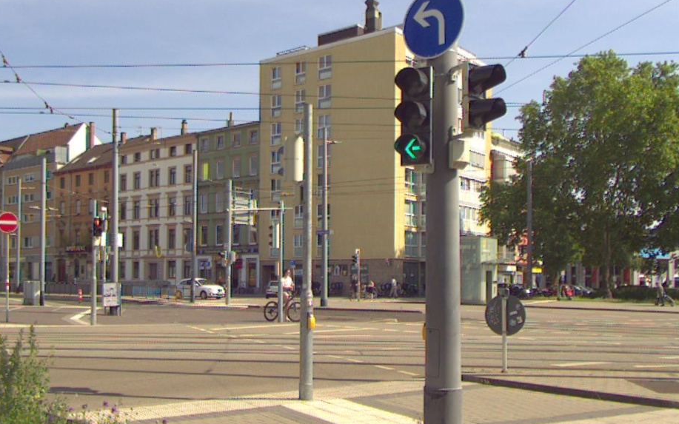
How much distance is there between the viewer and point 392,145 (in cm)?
645

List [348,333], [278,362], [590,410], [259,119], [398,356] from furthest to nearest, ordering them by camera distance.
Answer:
[259,119], [348,333], [398,356], [278,362], [590,410]

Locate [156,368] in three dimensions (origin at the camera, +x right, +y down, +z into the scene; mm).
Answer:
(-2850, 2325, 10957)

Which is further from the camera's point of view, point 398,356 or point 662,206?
point 662,206

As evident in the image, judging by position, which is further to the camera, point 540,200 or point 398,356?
point 540,200

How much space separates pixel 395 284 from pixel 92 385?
56.1m

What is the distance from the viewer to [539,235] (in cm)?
6228

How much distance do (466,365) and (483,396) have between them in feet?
7.61

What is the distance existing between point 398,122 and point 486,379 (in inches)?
202

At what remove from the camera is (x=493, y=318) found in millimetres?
11327

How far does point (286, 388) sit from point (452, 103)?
14.5 feet

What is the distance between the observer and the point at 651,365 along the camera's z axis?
1270 centimetres

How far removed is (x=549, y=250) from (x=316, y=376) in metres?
50.6

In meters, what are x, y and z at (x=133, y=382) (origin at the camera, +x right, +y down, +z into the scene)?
(-2.84, 2.25, 9.67)

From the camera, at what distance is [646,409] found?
8.29 m

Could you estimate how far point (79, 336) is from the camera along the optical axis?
15.8 metres

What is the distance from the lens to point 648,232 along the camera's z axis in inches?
2808

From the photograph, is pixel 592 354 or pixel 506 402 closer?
pixel 506 402

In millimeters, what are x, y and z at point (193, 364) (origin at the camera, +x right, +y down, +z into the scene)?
(-2360, 2360, 11444)

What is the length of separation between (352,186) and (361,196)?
1.29 meters

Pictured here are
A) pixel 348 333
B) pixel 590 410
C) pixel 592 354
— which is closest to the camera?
pixel 590 410

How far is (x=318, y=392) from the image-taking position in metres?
9.06

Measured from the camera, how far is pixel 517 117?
7020cm
